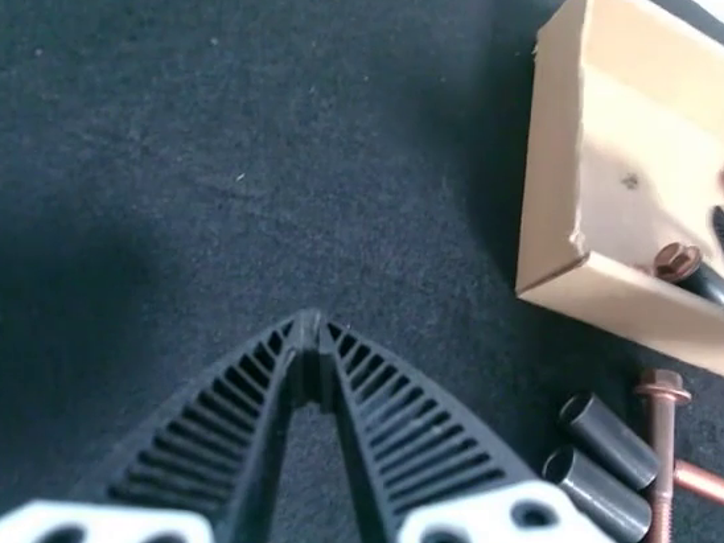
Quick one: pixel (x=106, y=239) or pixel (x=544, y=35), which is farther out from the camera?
pixel (x=544, y=35)
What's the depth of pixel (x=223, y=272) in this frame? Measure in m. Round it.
0.19
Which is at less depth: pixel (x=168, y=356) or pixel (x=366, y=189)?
pixel (x=168, y=356)
